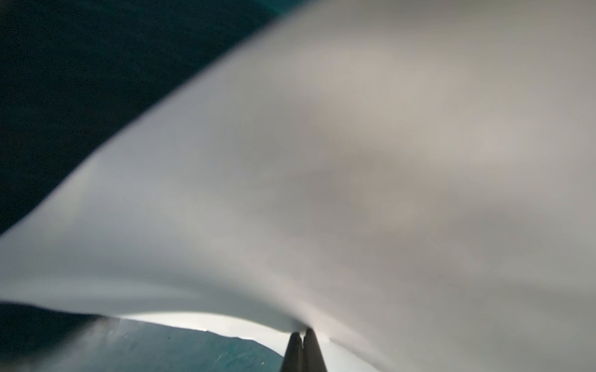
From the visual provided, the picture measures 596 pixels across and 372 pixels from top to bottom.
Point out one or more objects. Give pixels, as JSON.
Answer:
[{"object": "paper", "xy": [368, 161]}]

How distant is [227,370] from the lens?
5.07 inches

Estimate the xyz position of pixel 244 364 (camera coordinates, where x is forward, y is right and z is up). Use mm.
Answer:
(138, -34, -106)

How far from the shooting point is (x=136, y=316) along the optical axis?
0.282ft

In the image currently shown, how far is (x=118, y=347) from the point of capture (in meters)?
0.084

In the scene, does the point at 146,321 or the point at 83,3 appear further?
the point at 146,321

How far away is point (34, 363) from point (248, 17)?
129 millimetres

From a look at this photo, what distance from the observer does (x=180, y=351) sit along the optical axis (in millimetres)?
103

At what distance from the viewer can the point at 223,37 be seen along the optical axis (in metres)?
0.085

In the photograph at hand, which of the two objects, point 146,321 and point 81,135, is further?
point 146,321

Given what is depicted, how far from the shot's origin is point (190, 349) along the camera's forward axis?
0.350 feet

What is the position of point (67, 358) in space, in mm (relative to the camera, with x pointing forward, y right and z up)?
(74, -77, -54)

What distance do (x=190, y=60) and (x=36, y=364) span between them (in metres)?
0.102

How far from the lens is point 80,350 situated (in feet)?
0.250

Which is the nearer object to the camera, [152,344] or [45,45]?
[45,45]

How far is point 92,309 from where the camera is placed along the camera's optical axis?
0.077m
